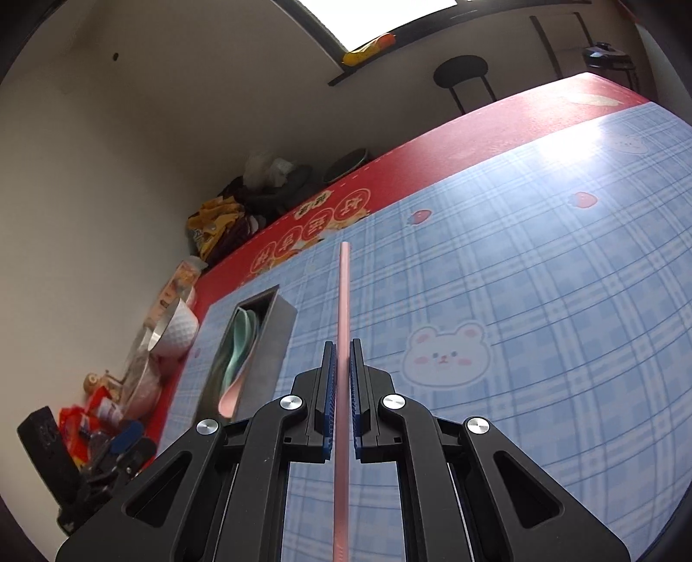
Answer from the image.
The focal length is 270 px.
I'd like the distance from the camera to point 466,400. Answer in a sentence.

In this image, the depth of point 466,400 is roughly 14.1 centimeters.

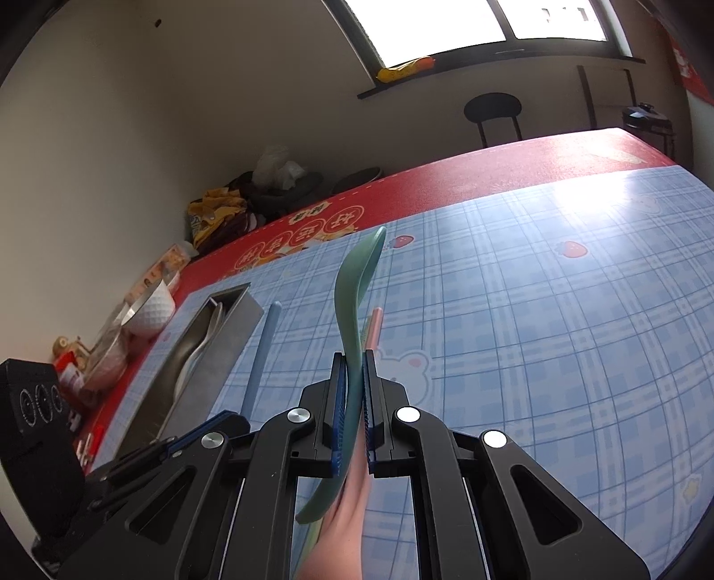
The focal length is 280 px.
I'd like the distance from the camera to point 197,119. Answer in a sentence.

In this image, the depth of point 197,119 is roughly 104.5 centimeters.

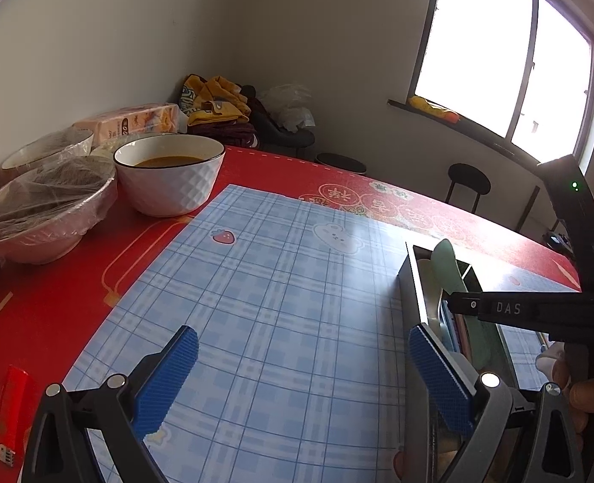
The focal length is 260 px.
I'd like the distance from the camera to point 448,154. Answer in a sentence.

In this image, the depth of point 448,154 is roughly 109.2 centimeters.

